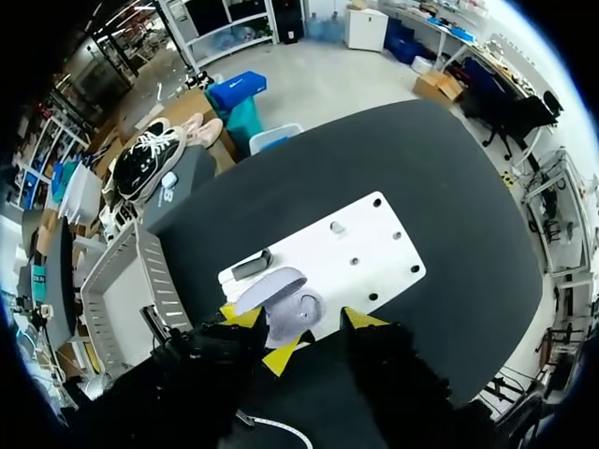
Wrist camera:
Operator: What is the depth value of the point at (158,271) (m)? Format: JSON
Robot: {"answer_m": 0.277}
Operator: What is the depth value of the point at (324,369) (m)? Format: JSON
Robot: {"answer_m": 0.253}
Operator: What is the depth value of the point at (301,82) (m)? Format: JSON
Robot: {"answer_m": 1.449}
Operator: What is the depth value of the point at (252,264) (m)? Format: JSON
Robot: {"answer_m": 0.271}
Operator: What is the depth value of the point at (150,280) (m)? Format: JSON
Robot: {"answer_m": 0.230}
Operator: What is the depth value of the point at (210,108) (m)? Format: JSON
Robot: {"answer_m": 0.750}
